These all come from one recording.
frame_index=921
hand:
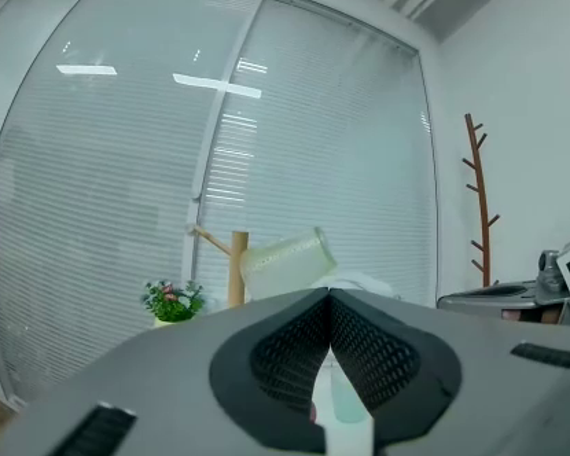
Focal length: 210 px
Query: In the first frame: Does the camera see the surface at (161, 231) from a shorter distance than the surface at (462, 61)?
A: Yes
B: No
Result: A
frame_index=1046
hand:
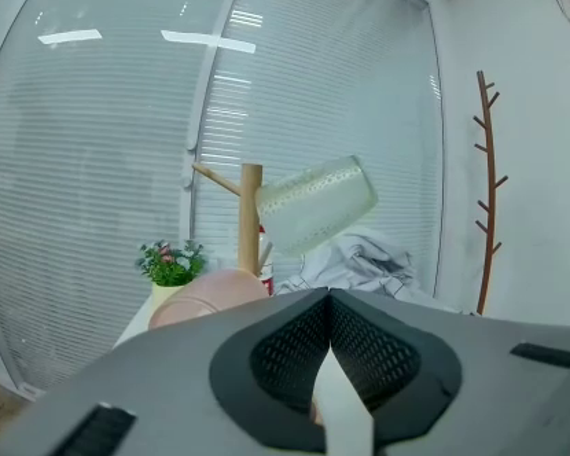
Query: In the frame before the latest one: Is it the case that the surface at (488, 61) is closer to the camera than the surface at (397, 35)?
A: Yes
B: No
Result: A
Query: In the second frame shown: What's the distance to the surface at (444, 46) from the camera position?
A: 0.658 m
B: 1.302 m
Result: A
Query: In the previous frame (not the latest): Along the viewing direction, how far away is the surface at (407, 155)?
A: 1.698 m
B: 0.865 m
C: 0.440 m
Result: B
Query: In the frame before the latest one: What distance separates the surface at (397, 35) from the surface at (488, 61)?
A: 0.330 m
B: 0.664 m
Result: B
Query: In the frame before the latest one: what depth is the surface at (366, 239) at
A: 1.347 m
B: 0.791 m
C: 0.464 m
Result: B
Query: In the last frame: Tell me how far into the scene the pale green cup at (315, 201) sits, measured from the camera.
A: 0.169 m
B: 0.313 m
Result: A
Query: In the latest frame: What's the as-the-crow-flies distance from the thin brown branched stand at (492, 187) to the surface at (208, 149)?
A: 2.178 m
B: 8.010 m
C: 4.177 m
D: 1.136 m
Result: D
